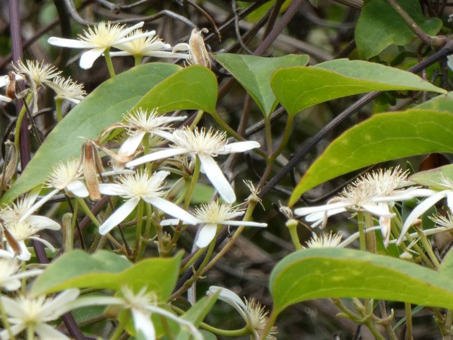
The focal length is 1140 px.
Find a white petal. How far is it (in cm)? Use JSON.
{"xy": [156, 156], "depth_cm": 27.3}
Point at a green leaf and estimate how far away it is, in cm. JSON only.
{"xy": [340, 83], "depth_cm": 28.5}
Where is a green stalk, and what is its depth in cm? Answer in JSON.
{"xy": [20, 120], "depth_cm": 30.4}
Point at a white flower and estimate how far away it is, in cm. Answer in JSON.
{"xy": [367, 199], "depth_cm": 26.5}
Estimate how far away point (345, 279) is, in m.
0.235
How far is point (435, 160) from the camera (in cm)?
35.8
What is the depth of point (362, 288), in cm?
23.5
